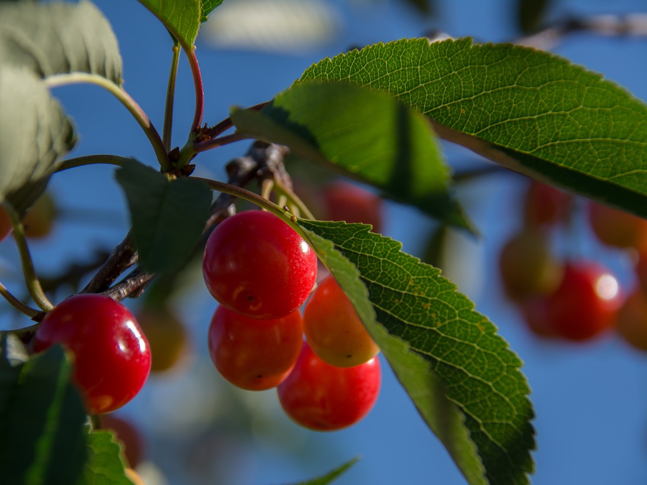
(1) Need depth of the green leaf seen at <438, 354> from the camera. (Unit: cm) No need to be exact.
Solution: around 19 centimetres
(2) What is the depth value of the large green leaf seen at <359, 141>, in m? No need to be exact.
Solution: around 0.16 metres
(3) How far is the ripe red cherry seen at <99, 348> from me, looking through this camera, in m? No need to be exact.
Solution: around 0.18 metres
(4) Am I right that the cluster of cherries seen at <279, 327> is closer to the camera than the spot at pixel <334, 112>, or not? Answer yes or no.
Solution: no
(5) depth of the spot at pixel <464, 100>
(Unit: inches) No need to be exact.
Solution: around 7 inches
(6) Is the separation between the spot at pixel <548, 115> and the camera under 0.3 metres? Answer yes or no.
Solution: yes
